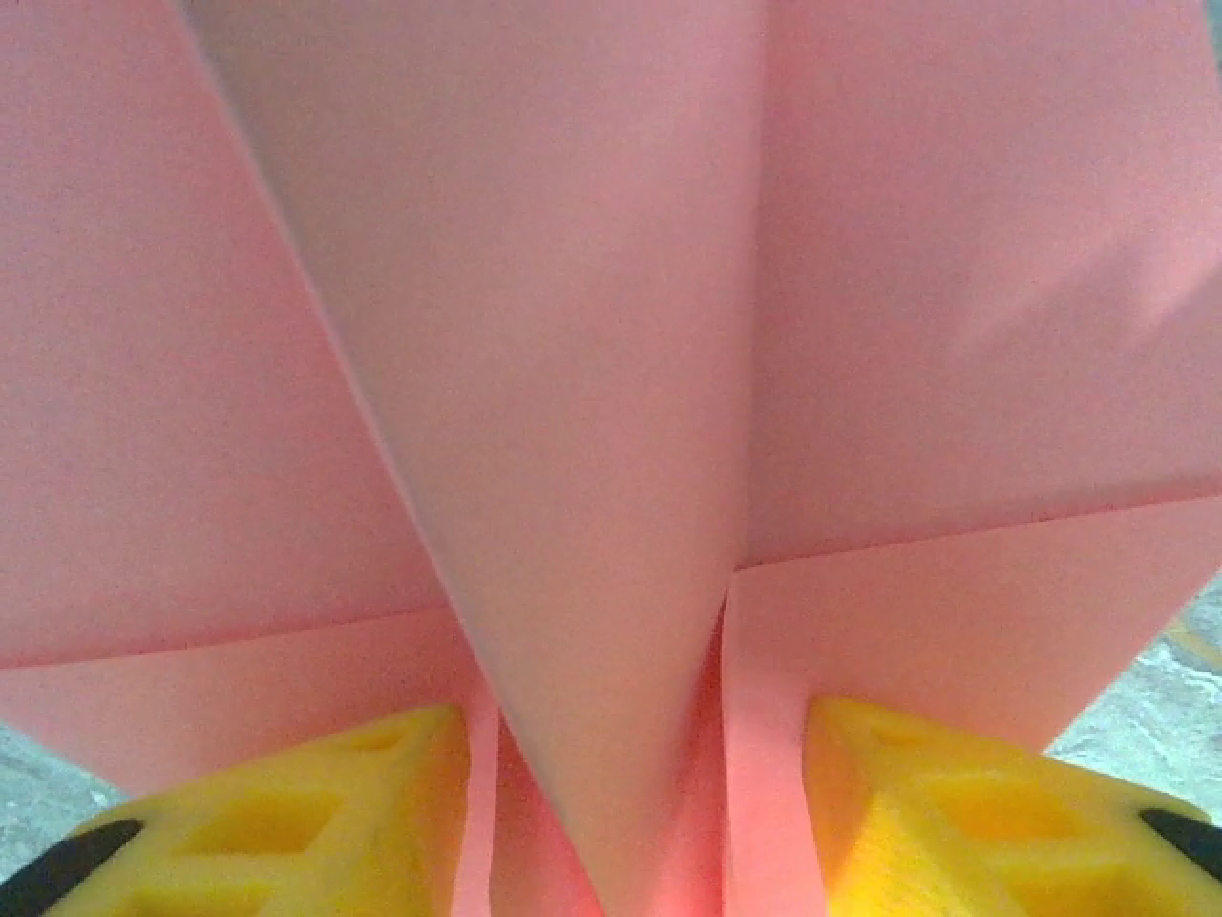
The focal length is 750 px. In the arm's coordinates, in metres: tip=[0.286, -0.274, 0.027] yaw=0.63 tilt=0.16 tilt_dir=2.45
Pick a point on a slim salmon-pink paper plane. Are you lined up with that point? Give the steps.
Slim salmon-pink paper plane: at (625, 377)
Spot straight below the gripper: (630, 741)
Error right in the picture ≈ 0.000 m
Error up in the picture ≈ 0.047 m
Picture right, in the arm's axes = (cos(yaw), sin(yaw)) = (cos(0.63), sin(0.63)) = (0.808, 0.589)
Picture up, in the arm's axes = (-sin(yaw), cos(yaw)) = (-0.589, 0.808)
Move = error right × picture right + error up × picture up = 0.000 × (0.808, 0.589) + 0.047 × (-0.589, 0.808) = (-0.028, 0.038) m
Target = tip + move = (0.286, -0.274) + (-0.028, 0.038) = (0.258, -0.236) m
Distance to move = √((-0.028)² + 0.038²) = 0.047 m
Lined up (within 0.02 m)? 0.047 ≥ 0.02, so no
